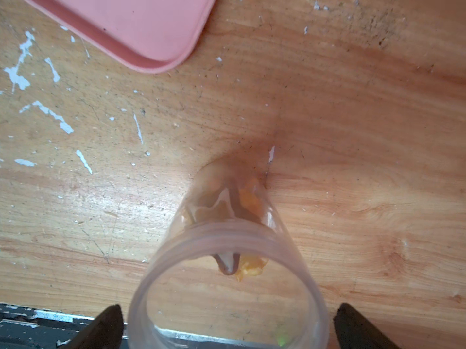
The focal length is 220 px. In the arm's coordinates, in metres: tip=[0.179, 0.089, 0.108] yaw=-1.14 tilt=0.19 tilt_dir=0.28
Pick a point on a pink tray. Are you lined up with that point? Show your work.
Pink tray: at (147, 33)
Spot straight below the gripper: (228, 220)
Offset right in the image: about -0.054 m
Offset up in the image: about 0.129 m
Image right, in the arm's axes = (cos(yaw), sin(yaw)) = (cos(-1.14), sin(-1.14)) = (0.418, -0.909)
Image up, in the arm's axes = (-sin(yaw), cos(yaw)) = (0.909, 0.418)
Move = offset right * image right + offset up * image up = -0.054 * (0.418, -0.909) + 0.129 * (0.909, 0.418) = (0.095, 0.103) m
Target = tip + move = (0.179, 0.089) + (0.095, 0.103) = (0.274, 0.192) m
Length of the move = sqrt(0.095^2 + 0.103^2) = 0.140 m
Lined up (within 0.02 m)? 0.140 >= 0.02, so no
